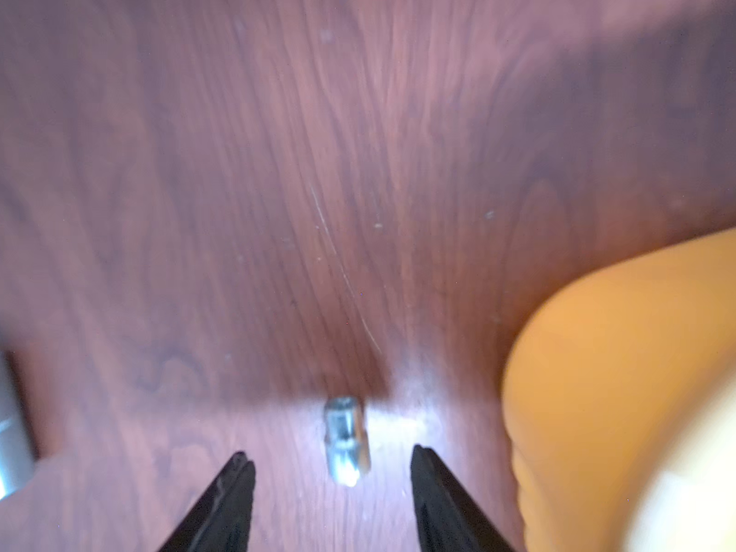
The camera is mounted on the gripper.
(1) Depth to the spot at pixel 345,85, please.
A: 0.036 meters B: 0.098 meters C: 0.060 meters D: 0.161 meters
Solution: B
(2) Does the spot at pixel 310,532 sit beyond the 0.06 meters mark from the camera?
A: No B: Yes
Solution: B
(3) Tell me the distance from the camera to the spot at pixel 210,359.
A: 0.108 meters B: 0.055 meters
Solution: A
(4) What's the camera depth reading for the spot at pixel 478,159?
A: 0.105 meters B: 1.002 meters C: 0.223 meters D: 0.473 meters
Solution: A
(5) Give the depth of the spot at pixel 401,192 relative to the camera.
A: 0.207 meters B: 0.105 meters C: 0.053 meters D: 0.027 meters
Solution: B
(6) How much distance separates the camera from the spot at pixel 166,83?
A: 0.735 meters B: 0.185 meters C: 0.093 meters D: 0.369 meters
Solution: C
